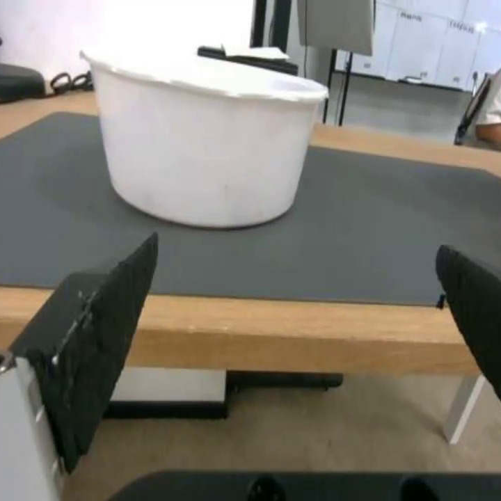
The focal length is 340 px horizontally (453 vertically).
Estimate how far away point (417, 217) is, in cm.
42.1
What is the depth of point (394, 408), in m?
1.294
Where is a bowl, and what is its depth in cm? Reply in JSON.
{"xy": [204, 147], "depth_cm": 26.2}
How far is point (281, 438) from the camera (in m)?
1.132
